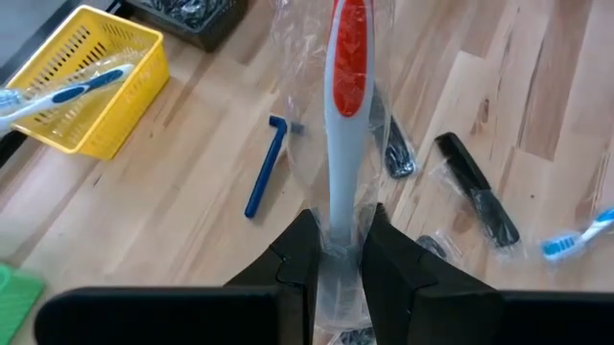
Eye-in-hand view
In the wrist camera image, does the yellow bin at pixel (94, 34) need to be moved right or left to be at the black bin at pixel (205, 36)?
right

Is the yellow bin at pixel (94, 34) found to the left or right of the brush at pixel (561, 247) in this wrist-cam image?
left

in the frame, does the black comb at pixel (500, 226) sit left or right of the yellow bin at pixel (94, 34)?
right

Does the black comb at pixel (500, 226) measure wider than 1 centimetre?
yes

